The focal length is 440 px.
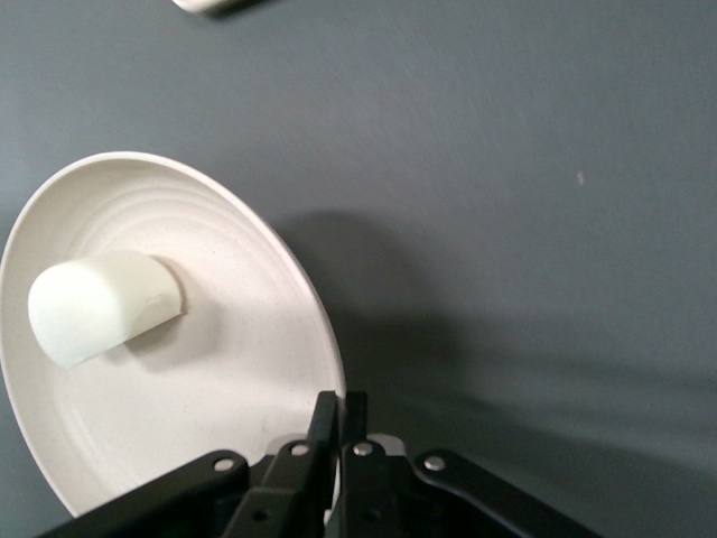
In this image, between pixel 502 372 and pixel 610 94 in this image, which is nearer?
pixel 610 94

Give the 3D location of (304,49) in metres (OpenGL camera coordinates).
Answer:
(-0.028, 0.110, -0.214)

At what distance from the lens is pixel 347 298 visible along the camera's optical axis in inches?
8.46

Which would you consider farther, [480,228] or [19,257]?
[19,257]

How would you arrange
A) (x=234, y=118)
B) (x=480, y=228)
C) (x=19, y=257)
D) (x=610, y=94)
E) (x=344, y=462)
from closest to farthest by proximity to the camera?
(x=344, y=462) → (x=610, y=94) → (x=480, y=228) → (x=19, y=257) → (x=234, y=118)

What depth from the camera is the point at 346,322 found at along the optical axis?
0.710 feet

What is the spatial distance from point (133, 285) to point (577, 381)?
0.182m

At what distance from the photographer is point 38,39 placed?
1.160 feet

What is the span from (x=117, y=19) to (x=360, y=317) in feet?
0.885

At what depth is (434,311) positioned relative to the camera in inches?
7.54

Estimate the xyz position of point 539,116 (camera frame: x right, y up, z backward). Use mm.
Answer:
(66, 58, -161)

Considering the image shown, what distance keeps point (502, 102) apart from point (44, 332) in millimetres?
200

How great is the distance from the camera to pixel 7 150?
1.331 feet

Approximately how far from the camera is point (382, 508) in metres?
0.089

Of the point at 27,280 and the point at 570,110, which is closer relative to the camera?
the point at 570,110

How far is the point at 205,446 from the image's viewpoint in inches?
8.09

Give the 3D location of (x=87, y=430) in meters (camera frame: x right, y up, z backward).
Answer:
(-0.140, -0.082, -0.220)

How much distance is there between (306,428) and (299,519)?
0.089 m

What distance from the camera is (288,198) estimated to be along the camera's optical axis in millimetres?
229

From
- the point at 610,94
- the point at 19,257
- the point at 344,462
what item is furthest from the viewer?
the point at 19,257

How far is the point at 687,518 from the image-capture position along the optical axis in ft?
0.491

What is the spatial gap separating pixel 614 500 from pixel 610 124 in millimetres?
138

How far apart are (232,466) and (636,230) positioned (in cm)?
14.8
